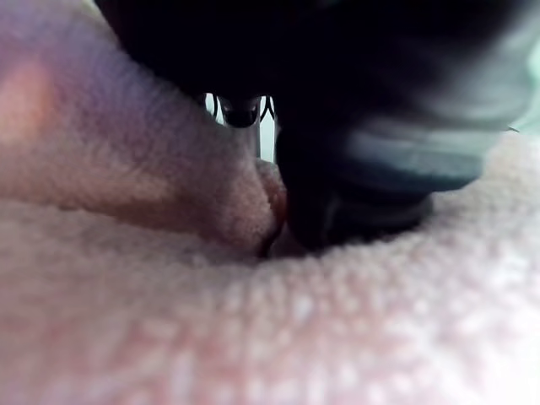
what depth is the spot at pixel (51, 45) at 7.5 cm
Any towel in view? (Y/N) Y
